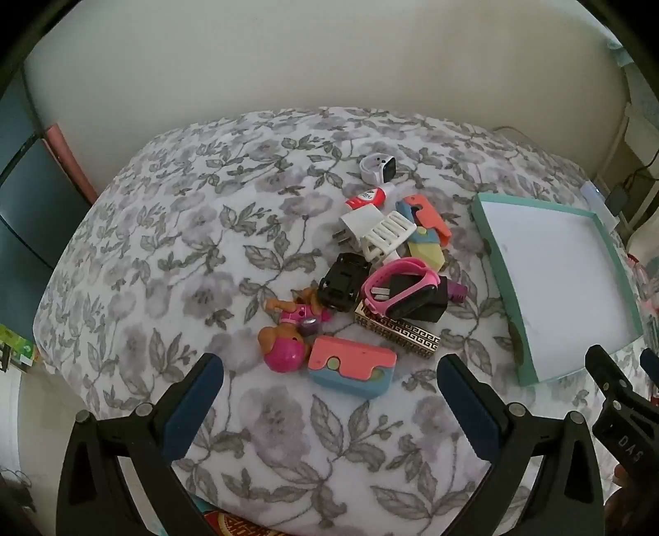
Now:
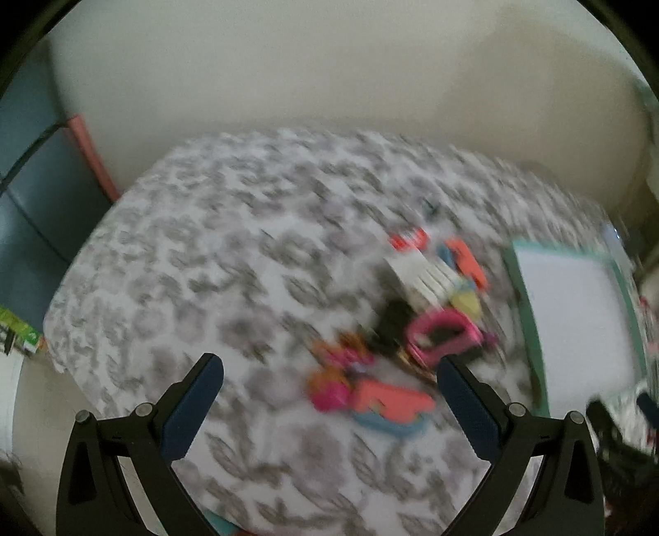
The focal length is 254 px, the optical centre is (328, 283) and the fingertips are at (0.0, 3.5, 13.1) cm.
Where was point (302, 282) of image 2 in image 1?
[261, 249]
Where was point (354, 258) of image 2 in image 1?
[312, 222]
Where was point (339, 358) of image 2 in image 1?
[291, 314]
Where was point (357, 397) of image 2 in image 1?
[312, 355]
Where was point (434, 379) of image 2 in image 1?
[396, 333]
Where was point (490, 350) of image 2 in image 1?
[460, 303]
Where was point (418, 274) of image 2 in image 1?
[373, 228]
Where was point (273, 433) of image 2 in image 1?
[233, 400]
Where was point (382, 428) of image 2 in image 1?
[344, 388]
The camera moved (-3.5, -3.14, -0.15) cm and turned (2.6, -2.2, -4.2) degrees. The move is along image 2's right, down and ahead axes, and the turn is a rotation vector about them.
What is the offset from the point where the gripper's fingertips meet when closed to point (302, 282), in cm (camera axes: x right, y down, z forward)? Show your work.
In image 1: (261, 249)
Lens distortion: too large to triangulate
Estimated depth ≈ 29.5 cm
Right of the camera = (x - centre x) * depth / focal length = (302 - 328) * 29.5 / 254 = -3.0 cm
Down from the camera = (y - centre y) * depth / focal length = (282 - 283) * 29.5 / 254 = -0.1 cm
From the fingertips = (right, down, depth) - fingertips = (-3.0, -0.1, 29.5) - (0.0, 3.5, 13.1) = (-3.0, -3.6, 16.4) cm
Between the fingers? no
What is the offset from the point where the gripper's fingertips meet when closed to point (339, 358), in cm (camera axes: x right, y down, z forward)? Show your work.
In image 1: (291, 314)
Lens distortion: small
Corrected for the turn = (291, 314) rotated by (-2.6, 2.2, 4.2) degrees = (298, 323)
Disparity in x = 298 - 339 = -41 px
Pixels from centre = 298 - 328 = -30 px
Depth = (focal length * move right - pixels from centre * move ahead) / disparity = (254 * (-3.5) - (-30) * (-0.15)) / (-41) = (-889 - 4.5) / (-41) = -893.5 / (-41) = 21.8 cm
Right of the camera ≈ 1.0 cm
Down from the camera ≈ 6.6 cm
From the fingertips = (right, down, depth) - fingertips = (1.0, 6.6, 21.8) - (0.0, 3.5, 13.1) = (1.0, 3.1, 8.7) cm
Between the fingers? no
